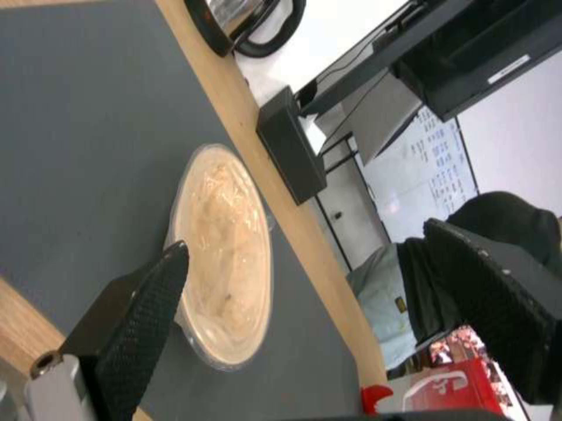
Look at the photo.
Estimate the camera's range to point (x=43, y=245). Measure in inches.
8 inches

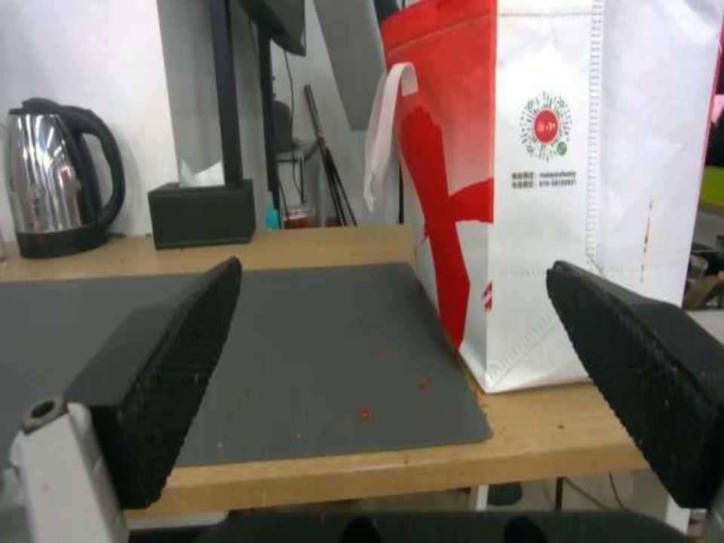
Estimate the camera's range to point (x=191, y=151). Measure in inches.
37 inches

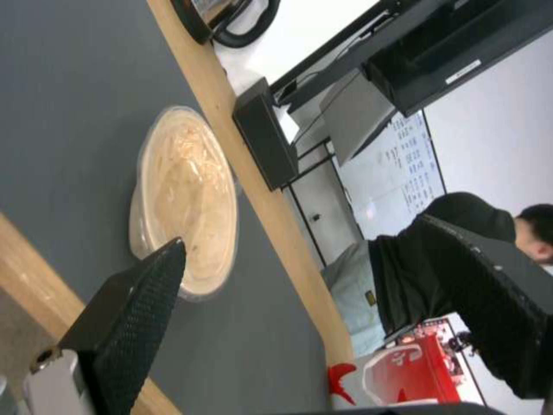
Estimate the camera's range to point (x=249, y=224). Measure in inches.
23 inches

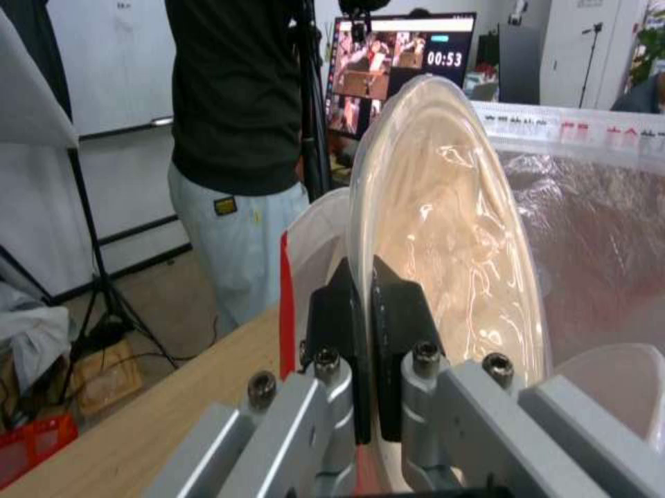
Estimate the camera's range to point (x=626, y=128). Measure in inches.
11 inches

